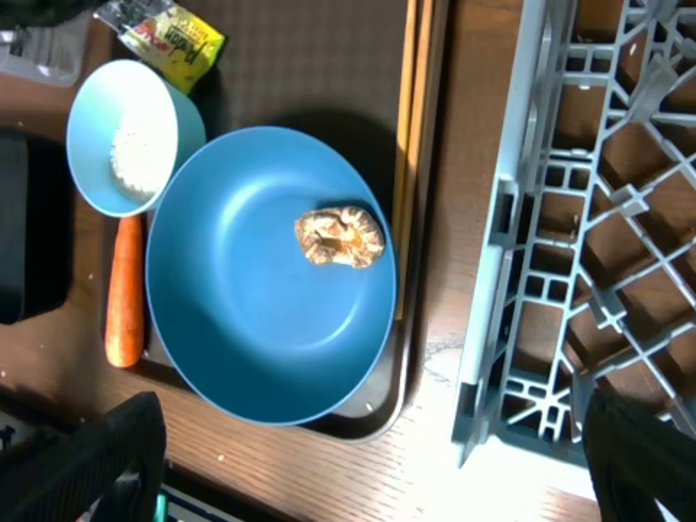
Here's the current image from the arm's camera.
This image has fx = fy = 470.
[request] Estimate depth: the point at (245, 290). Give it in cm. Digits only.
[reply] 38.4
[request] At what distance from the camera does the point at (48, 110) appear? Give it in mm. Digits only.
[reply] 479
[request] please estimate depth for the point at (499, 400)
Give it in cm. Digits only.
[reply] 29.0
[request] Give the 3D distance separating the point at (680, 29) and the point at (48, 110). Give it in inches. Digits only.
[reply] 20.9
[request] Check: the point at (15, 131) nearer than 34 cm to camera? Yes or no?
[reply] No.
